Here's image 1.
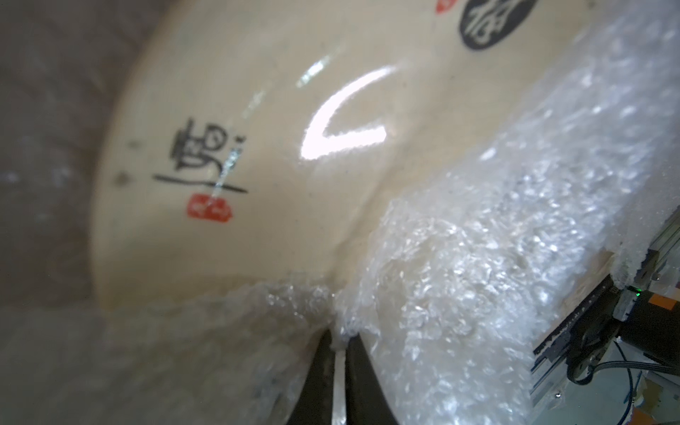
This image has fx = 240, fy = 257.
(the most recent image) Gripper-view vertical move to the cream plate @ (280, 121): Up.
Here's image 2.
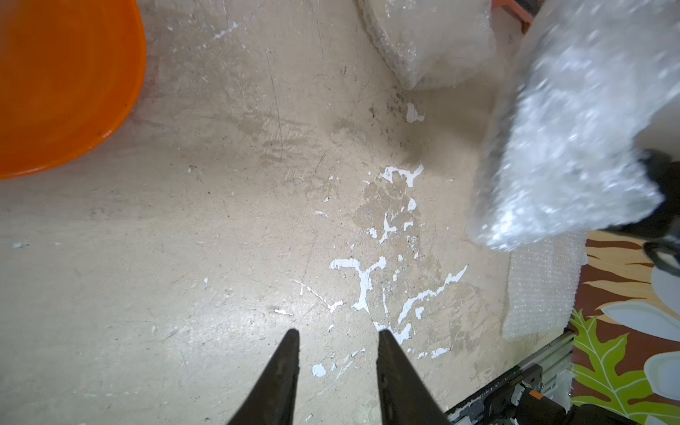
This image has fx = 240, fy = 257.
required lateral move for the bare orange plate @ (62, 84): Left.
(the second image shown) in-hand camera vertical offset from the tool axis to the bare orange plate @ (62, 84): 86 millimeters up.
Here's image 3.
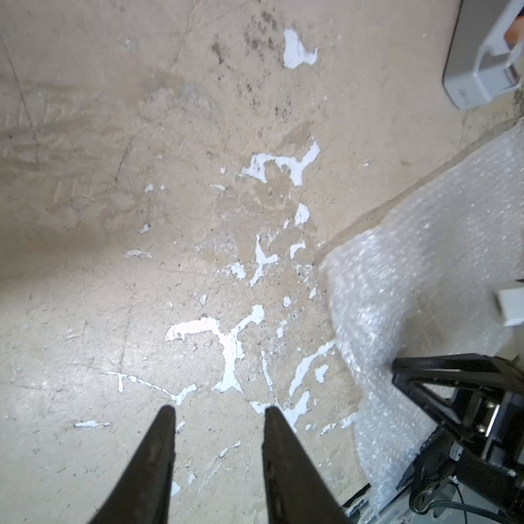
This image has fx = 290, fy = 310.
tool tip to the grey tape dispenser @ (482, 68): 348 millimeters.
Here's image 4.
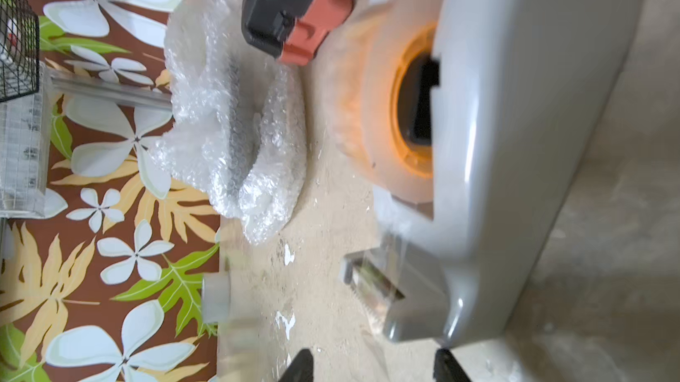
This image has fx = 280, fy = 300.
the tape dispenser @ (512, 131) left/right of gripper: Right.
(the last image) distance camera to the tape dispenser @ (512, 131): 64 millimeters.
